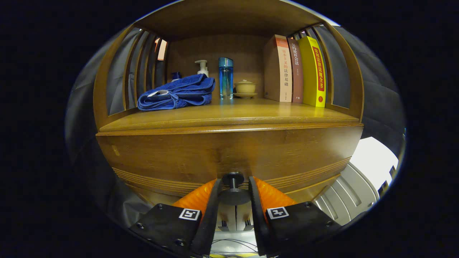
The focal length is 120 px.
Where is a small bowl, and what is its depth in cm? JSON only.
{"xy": [244, 86], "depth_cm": 37.4}
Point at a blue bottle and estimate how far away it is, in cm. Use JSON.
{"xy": [225, 62], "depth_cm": 35.0}
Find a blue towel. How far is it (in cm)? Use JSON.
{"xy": [190, 90], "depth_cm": 22.2}
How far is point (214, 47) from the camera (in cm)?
36.8
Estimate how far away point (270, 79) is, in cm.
37.0
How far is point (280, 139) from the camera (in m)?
0.12
